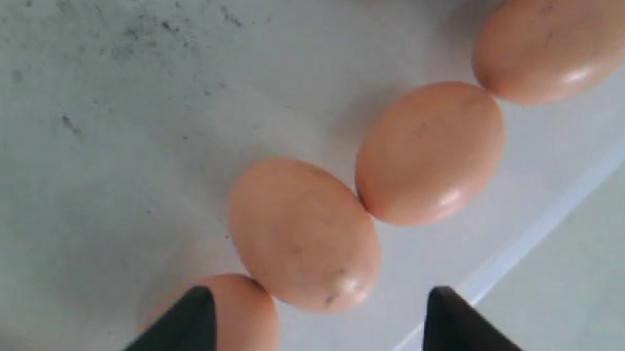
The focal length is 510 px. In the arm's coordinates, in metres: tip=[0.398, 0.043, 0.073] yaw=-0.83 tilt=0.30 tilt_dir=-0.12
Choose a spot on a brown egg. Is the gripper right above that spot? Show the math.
Brown egg: at (430, 152)
Going straight down, the gripper lands at: (299, 276)
Error right in the picture: about 0.043 m
Error up in the picture: about 0.037 m
Picture right, in the arm's axes = (cos(yaw), sin(yaw)) = (cos(-0.83), sin(-0.83)) = (0.675, -0.738)
Picture up, in the arm's axes = (-sin(yaw), cos(yaw)) = (0.738, 0.675)
Move = error right * picture right + error up * picture up = 0.043 * (0.675, -0.738) + 0.037 * (0.738, 0.675) = (0.056, -0.007) m
Target = tip + move = (0.398, 0.043) + (0.056, -0.007) = (0.454, 0.036) m
Length of the move = sqrt(0.056^2 + (-0.007)^2) = 0.056 m
Lined up (within 0.02 m)? 0.056 >= 0.02, so no
